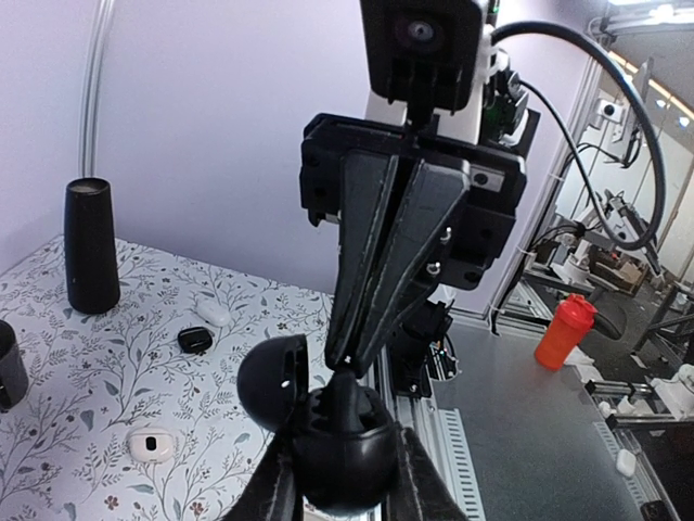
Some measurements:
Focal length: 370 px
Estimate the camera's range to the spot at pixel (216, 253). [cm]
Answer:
80.5 cm
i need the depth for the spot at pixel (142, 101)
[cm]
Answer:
66.1 cm
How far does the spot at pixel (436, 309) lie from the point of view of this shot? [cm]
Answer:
55.5 cm
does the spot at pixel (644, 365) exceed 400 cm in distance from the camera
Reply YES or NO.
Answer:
NO
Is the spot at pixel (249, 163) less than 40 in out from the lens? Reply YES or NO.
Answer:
YES
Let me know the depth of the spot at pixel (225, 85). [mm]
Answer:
648 mm
